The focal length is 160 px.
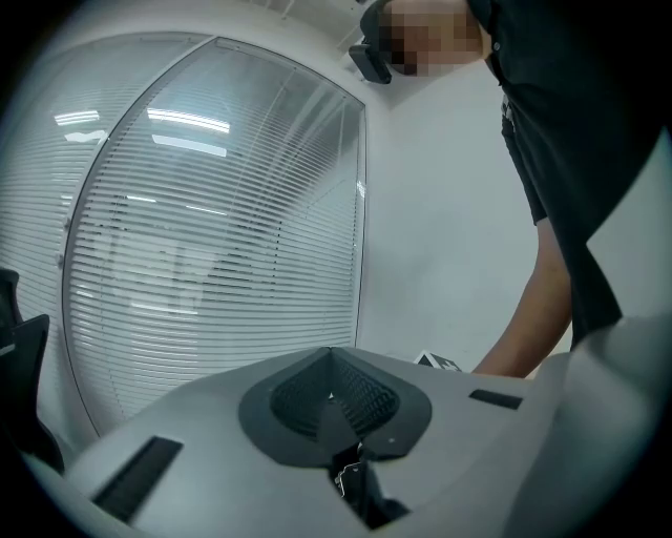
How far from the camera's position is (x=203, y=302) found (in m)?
0.372

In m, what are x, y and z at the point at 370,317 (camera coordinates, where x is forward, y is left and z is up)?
(0.707, -0.155, -0.229)

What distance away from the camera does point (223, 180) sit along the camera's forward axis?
1.294 ft

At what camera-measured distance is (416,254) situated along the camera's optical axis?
63.4cm

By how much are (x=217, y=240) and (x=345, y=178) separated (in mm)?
578

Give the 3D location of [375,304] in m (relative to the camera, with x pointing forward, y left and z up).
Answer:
(0.704, -0.178, -0.163)

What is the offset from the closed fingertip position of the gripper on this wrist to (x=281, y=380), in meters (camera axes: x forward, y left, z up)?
(-0.050, 0.032, 0.003)

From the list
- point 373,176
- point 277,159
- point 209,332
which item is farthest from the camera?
point 373,176

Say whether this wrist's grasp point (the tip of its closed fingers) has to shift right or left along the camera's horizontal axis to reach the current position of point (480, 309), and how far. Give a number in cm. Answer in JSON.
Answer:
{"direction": "right", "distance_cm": 50.2}

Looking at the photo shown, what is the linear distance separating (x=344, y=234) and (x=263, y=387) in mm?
637

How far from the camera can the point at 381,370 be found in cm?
6.8

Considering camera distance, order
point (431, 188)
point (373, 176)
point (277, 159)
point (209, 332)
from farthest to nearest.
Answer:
1. point (373, 176)
2. point (431, 188)
3. point (277, 159)
4. point (209, 332)

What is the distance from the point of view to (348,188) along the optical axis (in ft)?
2.204

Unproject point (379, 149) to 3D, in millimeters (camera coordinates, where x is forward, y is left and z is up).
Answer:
(797, -256, 709)

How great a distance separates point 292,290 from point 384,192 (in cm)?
65.5

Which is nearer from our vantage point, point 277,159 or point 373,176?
point 277,159

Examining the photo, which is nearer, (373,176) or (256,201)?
(256,201)

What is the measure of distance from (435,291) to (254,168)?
0.797m

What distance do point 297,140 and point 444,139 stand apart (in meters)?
0.729

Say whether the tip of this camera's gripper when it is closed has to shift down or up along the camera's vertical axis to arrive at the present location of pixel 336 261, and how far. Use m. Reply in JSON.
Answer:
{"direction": "up", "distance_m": 0.083}

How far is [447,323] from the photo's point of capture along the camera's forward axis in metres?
0.507

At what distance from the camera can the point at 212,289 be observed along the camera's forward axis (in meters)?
0.389

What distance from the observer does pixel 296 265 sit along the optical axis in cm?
54.0

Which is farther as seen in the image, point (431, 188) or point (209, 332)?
point (431, 188)

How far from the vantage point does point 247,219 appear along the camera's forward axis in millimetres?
448

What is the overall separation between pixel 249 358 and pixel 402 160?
113.4 cm

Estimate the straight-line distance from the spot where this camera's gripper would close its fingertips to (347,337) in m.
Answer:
0.603
